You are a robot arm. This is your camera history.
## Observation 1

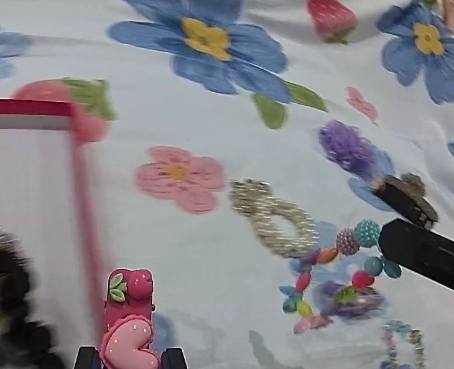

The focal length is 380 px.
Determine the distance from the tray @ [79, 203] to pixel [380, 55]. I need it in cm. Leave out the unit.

68.7

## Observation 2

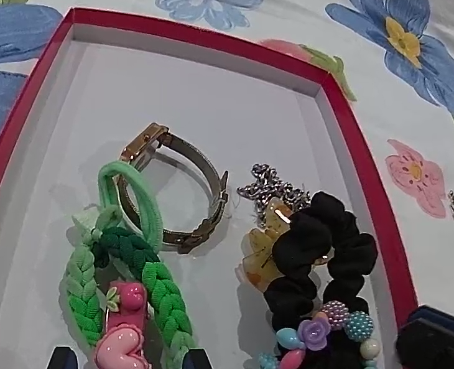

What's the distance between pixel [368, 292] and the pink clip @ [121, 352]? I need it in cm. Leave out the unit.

14.7

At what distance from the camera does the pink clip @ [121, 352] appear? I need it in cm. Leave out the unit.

11.5

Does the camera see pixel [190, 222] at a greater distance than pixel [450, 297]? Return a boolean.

False

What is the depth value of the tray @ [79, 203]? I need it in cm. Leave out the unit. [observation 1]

25.3

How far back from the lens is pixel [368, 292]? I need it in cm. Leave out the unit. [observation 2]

20.4

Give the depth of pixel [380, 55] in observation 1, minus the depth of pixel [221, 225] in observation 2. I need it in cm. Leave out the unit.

51.8

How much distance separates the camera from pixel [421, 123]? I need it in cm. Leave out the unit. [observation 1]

71.5

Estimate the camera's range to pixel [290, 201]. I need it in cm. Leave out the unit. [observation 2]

22.3

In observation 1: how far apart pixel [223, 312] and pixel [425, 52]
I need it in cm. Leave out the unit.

75.6

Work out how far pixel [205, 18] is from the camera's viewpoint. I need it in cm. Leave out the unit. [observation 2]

35.3

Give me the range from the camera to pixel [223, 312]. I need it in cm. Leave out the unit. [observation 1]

24.0

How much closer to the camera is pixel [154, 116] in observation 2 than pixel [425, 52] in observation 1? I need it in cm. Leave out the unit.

48.9

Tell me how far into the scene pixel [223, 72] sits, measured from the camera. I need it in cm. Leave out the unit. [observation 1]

49.9

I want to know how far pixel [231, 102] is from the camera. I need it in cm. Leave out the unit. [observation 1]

44.1

